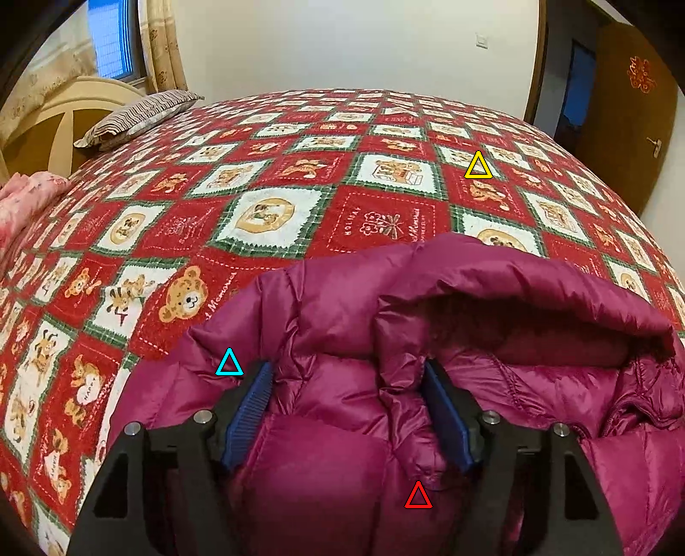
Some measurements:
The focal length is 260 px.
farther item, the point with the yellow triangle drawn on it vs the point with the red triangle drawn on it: The point with the yellow triangle drawn on it
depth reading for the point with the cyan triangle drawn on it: 3.8 in
